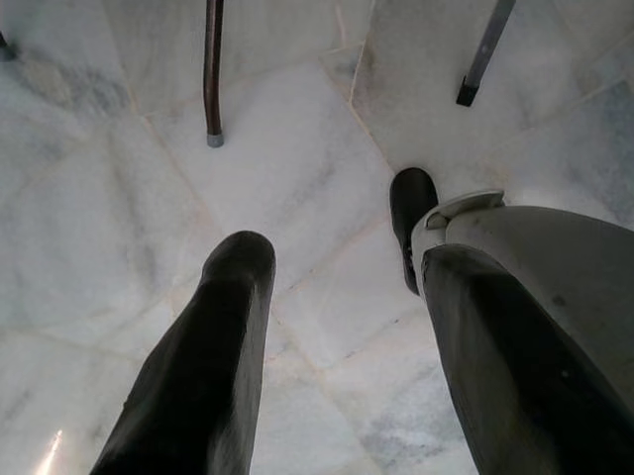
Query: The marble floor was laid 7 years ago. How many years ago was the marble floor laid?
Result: The marble floor was laid 7 years ago.
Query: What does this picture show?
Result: It shows a view down onto a pale marble floor, with two dark gripper fingers in front, a black shoe-like object, a curved grey object at the right and thin metal legs at the top.
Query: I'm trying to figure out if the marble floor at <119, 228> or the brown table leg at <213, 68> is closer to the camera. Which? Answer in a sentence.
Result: Between the brown table leg at <213, 68> and the marble floor at <119, 228>, the nearer to the camera turns out to be the brown table leg.
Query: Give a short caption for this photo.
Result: Gripper above a marble floor
